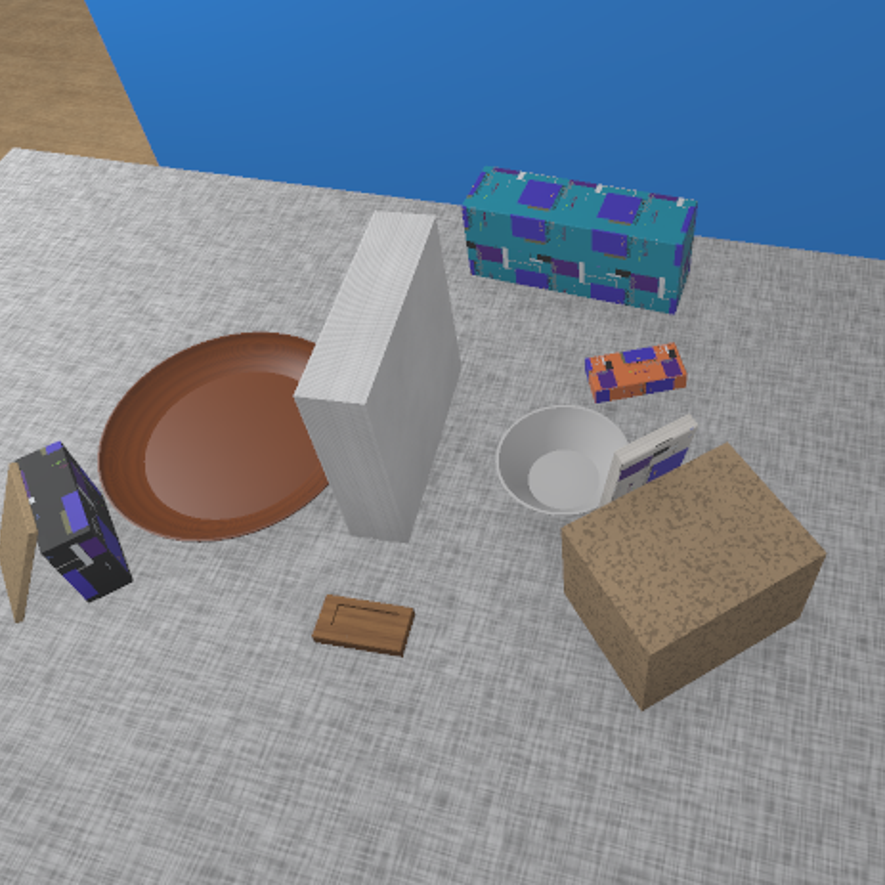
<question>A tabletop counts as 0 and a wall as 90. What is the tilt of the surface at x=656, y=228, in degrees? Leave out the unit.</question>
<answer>0</answer>
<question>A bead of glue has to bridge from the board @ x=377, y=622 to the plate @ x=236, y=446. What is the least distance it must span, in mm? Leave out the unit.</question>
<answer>68</answer>
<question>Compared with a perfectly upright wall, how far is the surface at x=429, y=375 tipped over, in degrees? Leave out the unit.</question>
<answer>0</answer>
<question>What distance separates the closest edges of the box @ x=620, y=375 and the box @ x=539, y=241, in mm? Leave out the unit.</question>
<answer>47</answer>
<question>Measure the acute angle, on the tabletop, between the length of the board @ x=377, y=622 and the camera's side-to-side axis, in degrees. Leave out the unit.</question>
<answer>14</answer>
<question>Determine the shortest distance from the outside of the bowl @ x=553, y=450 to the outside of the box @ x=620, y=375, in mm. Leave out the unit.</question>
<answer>32</answer>
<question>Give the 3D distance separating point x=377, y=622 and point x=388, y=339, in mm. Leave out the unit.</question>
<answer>198</answer>
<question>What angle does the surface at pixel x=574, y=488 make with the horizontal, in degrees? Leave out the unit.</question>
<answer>0</answer>
